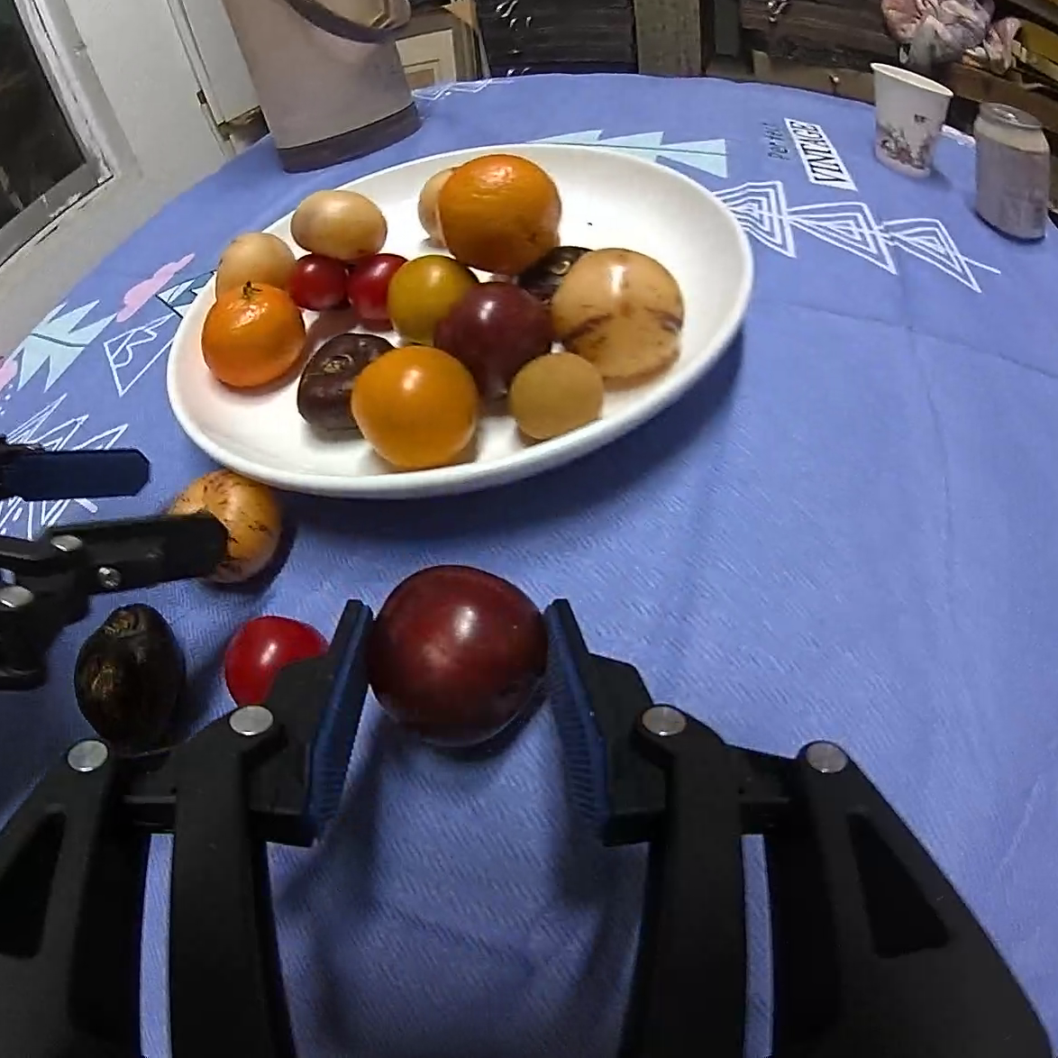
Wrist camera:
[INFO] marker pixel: not found
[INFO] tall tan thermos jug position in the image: [319, 22]
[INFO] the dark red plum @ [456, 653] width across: 4 centimeters
